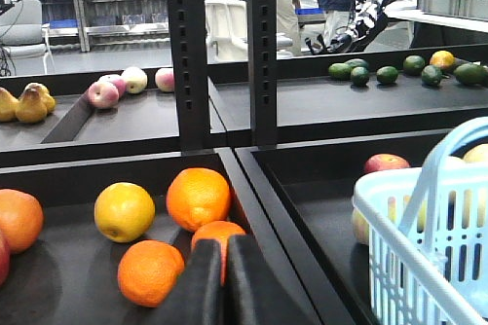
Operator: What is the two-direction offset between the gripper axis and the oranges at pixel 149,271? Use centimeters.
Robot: 7.4 left; 24.5 down
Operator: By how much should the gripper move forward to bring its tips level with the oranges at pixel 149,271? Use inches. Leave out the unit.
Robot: 13.4
